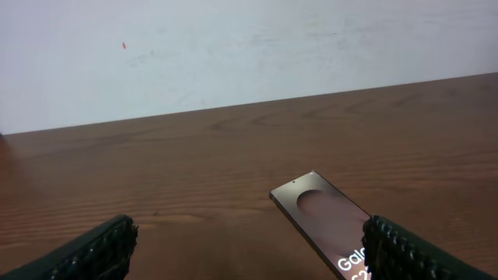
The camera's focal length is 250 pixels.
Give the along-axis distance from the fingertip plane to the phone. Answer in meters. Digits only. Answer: 0.154
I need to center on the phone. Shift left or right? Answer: right
